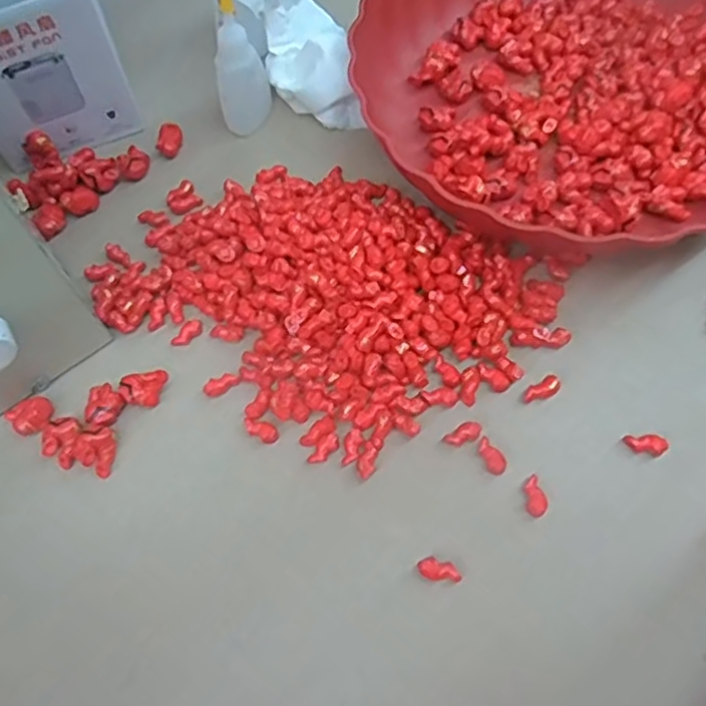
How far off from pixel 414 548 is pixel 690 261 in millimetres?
208

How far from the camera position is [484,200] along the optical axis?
0.36 metres

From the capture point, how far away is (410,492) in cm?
31.6

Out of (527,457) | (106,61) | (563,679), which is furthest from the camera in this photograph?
(106,61)

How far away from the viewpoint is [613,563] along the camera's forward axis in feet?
0.99

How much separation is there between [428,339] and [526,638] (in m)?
0.14

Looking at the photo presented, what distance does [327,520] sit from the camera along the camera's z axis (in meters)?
0.31

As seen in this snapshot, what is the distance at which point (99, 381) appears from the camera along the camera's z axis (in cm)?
33.9

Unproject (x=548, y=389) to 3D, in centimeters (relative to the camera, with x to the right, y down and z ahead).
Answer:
(9.4, 1.8, 33.0)

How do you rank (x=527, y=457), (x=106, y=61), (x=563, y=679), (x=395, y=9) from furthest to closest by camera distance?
(x=395, y=9) > (x=106, y=61) > (x=527, y=457) > (x=563, y=679)

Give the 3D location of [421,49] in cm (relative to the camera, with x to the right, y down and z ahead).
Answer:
(4.4, -19.4, 43.1)

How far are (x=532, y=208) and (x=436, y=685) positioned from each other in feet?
0.78

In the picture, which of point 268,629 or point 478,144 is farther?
point 478,144

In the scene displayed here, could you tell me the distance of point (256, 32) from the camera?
15.85 inches

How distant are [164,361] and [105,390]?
0.03m

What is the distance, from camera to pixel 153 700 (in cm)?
28.4

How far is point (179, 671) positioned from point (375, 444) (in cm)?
13.1

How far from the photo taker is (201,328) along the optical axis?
1.143 ft

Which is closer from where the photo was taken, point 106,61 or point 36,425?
point 36,425

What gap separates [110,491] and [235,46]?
245mm

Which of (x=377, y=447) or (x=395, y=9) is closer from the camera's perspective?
(x=377, y=447)

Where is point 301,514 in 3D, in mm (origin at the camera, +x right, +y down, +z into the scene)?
(-24, 75, 313)

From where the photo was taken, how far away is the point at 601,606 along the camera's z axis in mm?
296
